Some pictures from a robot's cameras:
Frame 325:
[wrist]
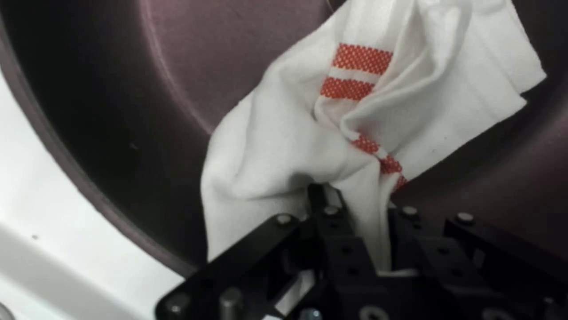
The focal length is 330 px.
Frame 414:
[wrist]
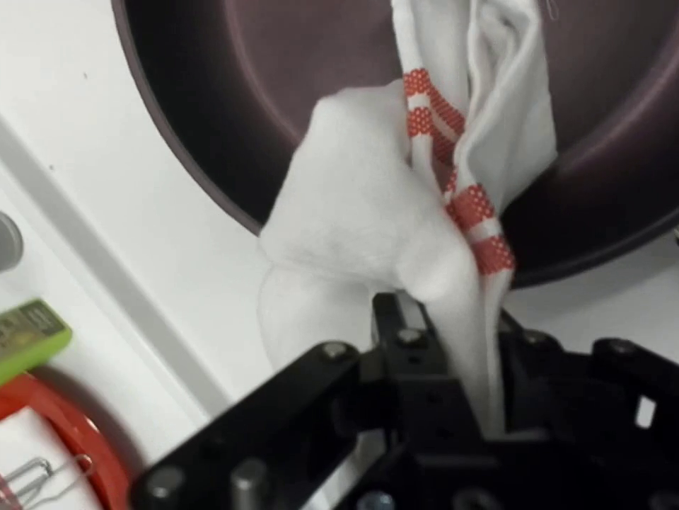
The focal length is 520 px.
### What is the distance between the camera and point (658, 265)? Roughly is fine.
Roughly 26 cm.

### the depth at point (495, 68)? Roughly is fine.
It's roughly 16 cm from the lens.

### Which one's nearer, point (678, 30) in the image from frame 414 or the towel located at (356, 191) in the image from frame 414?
Closer: the towel located at (356, 191) in the image from frame 414

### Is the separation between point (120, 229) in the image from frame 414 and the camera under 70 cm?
yes

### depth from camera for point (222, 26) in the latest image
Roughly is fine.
29 cm, roughly.

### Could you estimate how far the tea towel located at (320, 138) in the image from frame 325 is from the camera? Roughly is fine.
14 cm, roughly.

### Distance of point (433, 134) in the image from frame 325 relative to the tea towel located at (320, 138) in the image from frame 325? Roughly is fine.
Straight line: 6 cm.

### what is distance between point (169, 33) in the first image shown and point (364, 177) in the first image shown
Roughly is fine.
Roughly 12 cm in a straight line.

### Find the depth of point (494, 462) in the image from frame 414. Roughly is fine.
8 cm.

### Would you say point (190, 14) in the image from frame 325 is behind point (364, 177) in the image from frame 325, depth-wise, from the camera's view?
yes

